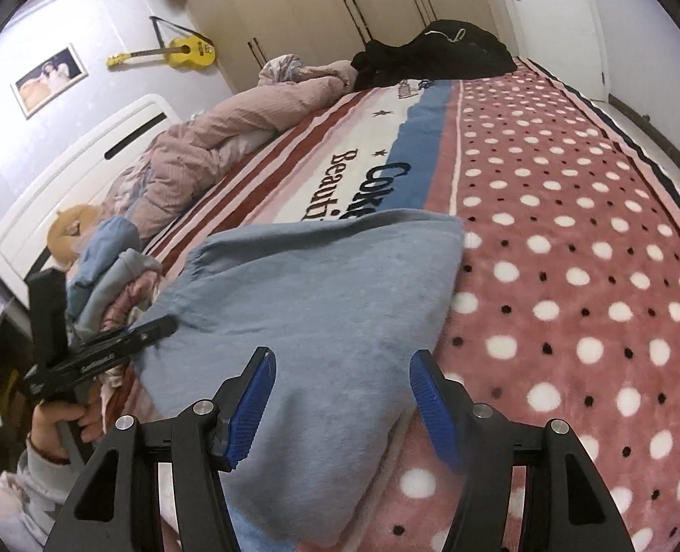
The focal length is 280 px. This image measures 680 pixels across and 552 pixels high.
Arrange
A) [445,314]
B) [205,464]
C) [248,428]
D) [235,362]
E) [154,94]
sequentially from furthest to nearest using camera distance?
[154,94] > [235,362] > [445,314] > [248,428] > [205,464]

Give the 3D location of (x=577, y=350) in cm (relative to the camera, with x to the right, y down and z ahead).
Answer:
(13.9, 4.3, 11.8)

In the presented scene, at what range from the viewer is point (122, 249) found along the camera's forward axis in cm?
33.3

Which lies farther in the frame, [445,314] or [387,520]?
[445,314]

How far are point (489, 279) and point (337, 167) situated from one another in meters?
0.329

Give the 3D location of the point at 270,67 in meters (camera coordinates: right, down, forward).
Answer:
(-0.300, -0.913, 0.963)

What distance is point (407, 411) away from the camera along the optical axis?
0.146 metres

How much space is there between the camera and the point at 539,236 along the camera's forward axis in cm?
18.2

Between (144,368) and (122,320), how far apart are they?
173 millimetres

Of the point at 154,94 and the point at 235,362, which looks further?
the point at 154,94

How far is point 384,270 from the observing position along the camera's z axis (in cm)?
19.7

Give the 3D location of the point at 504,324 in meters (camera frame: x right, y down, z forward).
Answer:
(0.103, 0.030, 0.154)

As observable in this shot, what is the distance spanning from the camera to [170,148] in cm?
69.0

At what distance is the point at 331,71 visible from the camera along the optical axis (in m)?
0.863

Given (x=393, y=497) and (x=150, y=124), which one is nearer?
(x=393, y=497)

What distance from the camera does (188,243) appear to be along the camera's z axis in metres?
0.489

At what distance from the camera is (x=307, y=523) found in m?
0.097

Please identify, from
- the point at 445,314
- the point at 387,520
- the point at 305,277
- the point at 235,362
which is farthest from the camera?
the point at 305,277

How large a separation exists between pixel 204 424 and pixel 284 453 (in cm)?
7.8

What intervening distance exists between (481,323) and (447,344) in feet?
0.086

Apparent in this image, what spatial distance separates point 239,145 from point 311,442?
0.887 meters

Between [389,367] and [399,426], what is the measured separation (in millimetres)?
36

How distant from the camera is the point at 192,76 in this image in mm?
1594
